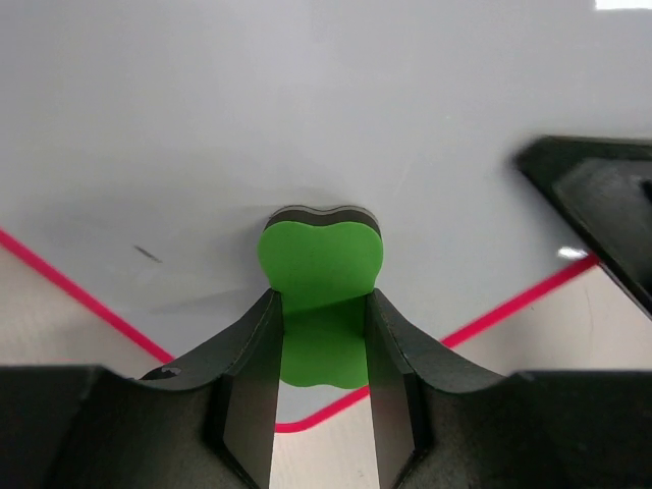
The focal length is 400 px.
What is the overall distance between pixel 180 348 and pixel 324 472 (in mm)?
105

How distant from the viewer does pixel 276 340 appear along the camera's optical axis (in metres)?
0.12

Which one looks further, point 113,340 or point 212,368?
point 113,340

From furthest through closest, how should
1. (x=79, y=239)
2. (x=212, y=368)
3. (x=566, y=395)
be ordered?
(x=79, y=239)
(x=212, y=368)
(x=566, y=395)

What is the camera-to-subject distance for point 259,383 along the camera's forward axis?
0.09 m

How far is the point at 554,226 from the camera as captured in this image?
14.9 cm

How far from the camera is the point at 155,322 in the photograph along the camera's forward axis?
17.3cm

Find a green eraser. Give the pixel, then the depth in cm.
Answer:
[321,255], 13.1 cm

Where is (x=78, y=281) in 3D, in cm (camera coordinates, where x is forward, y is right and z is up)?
(16.3, -10.3, -1.3)

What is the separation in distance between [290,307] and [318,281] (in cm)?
1.5

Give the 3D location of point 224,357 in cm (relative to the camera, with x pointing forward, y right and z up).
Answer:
(8.4, -2.2, -2.2)

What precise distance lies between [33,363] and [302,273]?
11.4 cm

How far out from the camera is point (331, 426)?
8.59 inches

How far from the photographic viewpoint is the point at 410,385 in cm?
6.7

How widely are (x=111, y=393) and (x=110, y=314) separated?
15.0 centimetres

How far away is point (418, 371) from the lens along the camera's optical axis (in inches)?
2.91

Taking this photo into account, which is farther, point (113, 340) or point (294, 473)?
point (294, 473)

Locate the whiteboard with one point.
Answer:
(306,122)

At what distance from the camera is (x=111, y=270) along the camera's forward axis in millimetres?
163
